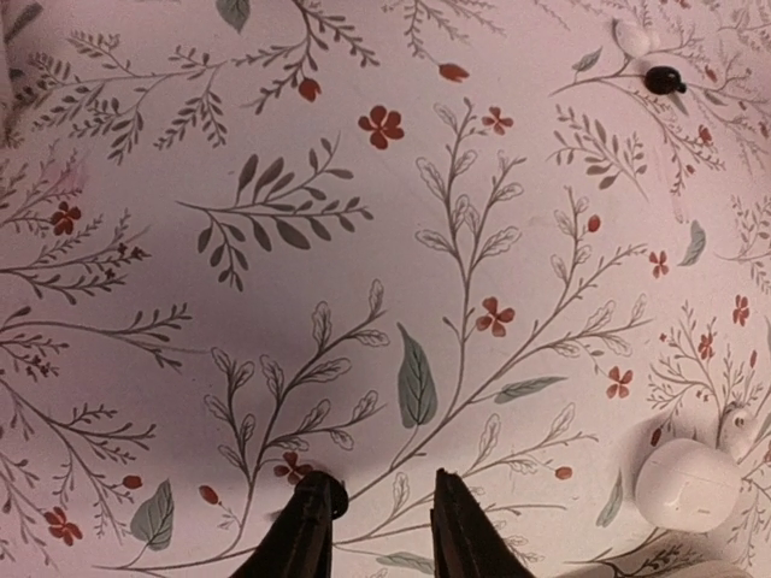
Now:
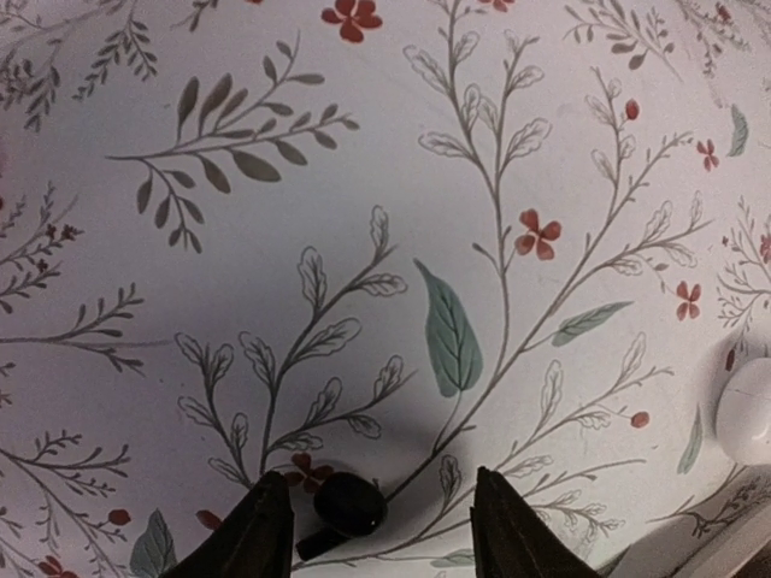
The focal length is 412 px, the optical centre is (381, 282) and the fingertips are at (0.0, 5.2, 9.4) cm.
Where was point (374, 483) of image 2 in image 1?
[342, 484]
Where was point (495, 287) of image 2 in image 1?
[455, 351]
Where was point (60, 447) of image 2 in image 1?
[95, 418]
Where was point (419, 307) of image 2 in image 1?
[396, 358]
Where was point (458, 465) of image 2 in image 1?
[408, 481]
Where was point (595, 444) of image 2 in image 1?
[522, 486]
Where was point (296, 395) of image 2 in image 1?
[296, 408]
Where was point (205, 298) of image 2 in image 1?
[239, 325]
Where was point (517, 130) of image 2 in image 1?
[492, 234]
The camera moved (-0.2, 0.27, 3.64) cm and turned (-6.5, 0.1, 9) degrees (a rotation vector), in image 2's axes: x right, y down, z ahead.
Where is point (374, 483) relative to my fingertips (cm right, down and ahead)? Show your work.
Same point in image 1: (342, 484)
Lens distortion: too large to triangulate
Depth ≈ 10.0 cm
Right of the camera ≈ -0.2 cm
Down from the camera ≈ 5.3 cm
Offset = (right, down, depth) - fingertips = (-0.2, 5.3, 10.0) - (0.0, 5.2, 9.4) = (-0.2, 0.1, 0.6) cm
Would closing now pinch that exact spot? yes
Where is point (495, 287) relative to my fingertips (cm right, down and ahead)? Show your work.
Same point in image 1: (455, 351)
Lens distortion: small
Corrected for the turn = (455, 351) rotated by (6.5, -0.1, -9) degrees = (460, 292)
Shift in x = 460 - 495 = -35 px
Pixels from centre = 460 - 381 = 79 px
Depth = (focal length * move right - pixels from centre * move ahead) / shift = (412 * (-0.2) - 79 * 3.64) / (-35) = (-82.4 - 287.56) / (-35) = -369.96 / (-35) = 10.6 cm
Right of the camera = (x - centre x) * depth / focal length = (495 - 381) * 10.6 / 412 = 2.9 cm
Down from the camera = (y - centre y) * depth / focal length = (287 - 282) * 10.6 / 412 = 0.1 cm
Offset = (right, down, depth) - fingertips = (2.9, 0.1, 10.6) - (0.0, 5.2, 9.4) = (2.9, -5.1, 1.2) cm
Would closing now pinch that exact spot? no
